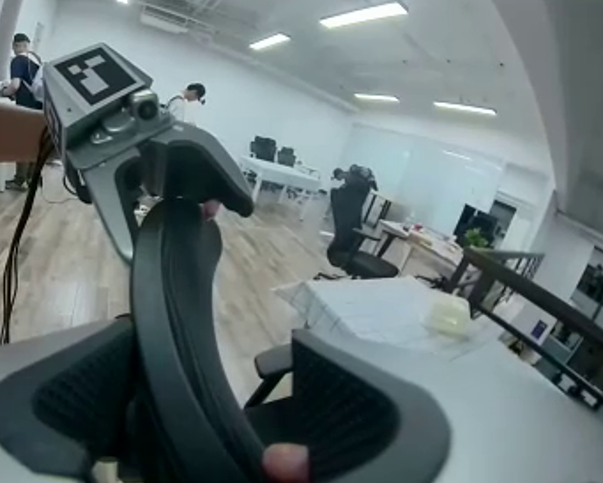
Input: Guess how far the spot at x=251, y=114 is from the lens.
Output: 522 centimeters.
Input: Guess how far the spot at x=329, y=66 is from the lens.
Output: 563 centimeters.
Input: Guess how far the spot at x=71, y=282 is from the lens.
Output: 124 centimeters.
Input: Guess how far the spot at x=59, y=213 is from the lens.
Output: 171 centimeters.
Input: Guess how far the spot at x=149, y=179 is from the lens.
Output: 21 centimeters.
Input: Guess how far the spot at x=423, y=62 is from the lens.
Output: 453 centimeters.
